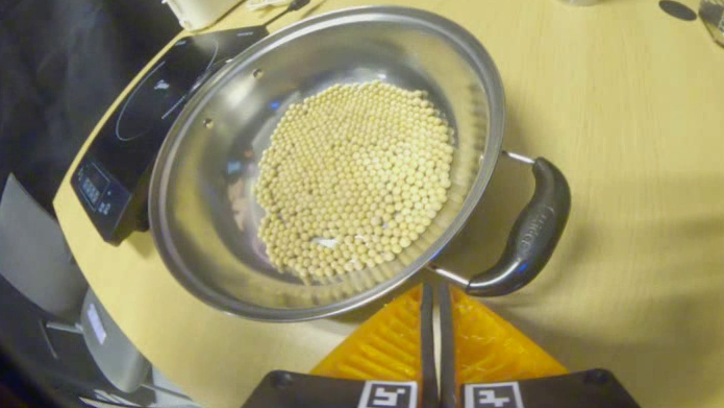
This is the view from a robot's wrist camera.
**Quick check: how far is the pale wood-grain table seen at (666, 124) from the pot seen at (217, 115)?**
Close to 15.5 in.

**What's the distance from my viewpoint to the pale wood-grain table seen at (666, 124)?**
I'd say 7.2 in.

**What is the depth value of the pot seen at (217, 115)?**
Its depth is about 10.6 in.

